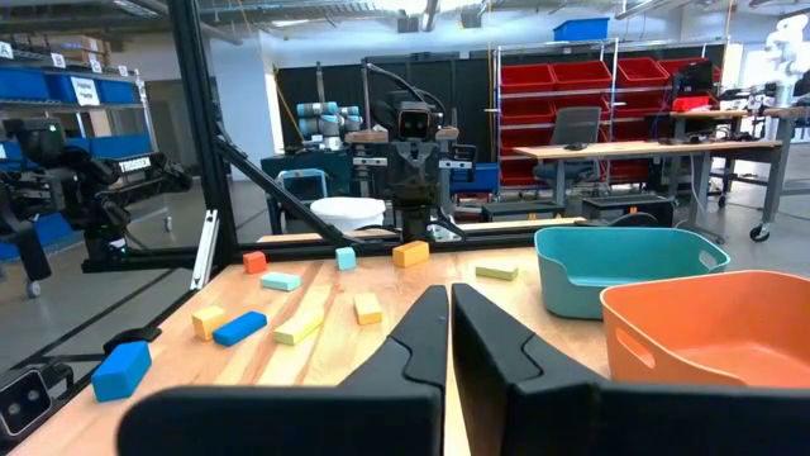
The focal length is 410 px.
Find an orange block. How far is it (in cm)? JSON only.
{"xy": [411, 253], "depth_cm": 71.0}
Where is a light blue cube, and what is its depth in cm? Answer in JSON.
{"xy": [276, 280], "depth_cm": 64.5}
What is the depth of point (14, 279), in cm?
337.3
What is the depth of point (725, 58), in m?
4.124
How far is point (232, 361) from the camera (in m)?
0.454
